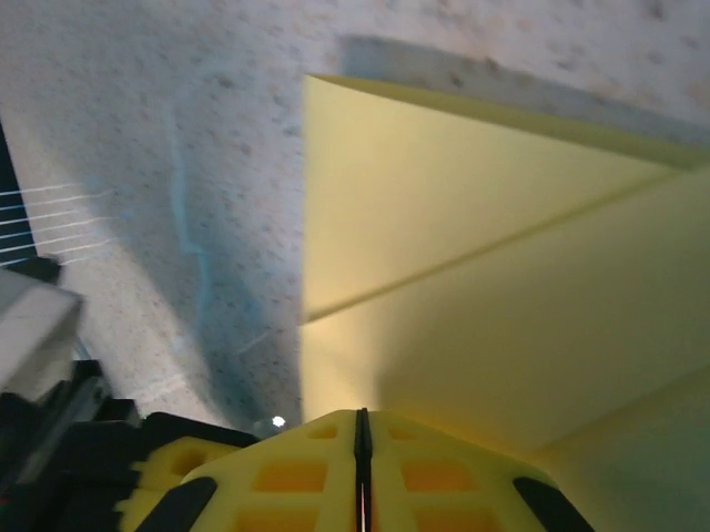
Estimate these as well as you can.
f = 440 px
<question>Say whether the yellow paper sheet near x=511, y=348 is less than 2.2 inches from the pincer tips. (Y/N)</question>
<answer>Y</answer>
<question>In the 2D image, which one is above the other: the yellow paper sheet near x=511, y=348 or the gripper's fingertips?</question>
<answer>the yellow paper sheet near x=511, y=348</answer>
